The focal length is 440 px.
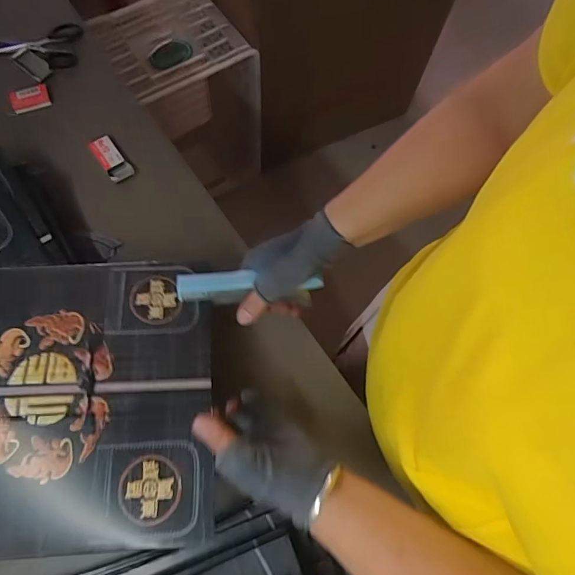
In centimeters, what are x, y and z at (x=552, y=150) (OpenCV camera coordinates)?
(11.9, -6.2, 20.6)

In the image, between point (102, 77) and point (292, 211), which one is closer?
point (102, 77)

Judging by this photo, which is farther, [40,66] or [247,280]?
[40,66]

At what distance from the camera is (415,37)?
3.685 feet

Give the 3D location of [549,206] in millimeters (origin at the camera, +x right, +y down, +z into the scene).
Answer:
(116, -36, 203)

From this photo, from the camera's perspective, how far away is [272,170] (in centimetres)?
143.3

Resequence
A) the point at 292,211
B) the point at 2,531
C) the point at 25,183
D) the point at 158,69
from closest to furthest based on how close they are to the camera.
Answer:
the point at 2,531, the point at 25,183, the point at 158,69, the point at 292,211

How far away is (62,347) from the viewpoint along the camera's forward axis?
1.390ft

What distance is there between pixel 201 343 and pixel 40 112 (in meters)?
0.453

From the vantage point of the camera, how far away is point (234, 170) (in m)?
1.458

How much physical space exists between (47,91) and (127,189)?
0.678 ft

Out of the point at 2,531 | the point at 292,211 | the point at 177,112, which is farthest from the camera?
the point at 292,211

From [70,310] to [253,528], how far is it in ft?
0.945

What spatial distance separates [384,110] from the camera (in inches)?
53.54

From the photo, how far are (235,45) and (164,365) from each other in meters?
0.867

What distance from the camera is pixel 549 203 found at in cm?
20.2

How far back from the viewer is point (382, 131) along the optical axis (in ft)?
4.730

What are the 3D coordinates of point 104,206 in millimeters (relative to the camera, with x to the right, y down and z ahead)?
(-243, -107, 567)

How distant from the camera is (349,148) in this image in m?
1.453

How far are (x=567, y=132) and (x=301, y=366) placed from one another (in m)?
0.379

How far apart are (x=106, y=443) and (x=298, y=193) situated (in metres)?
1.221

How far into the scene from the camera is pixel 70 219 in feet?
1.788

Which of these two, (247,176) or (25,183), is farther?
(247,176)
